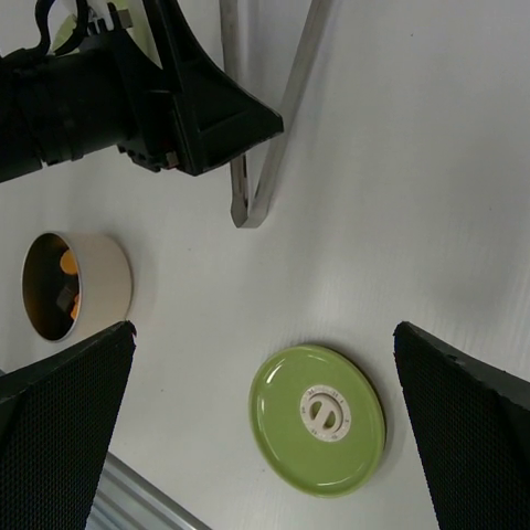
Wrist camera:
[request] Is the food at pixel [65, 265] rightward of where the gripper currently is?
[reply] no
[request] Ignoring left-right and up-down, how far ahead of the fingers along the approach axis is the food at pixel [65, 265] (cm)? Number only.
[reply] 22.8
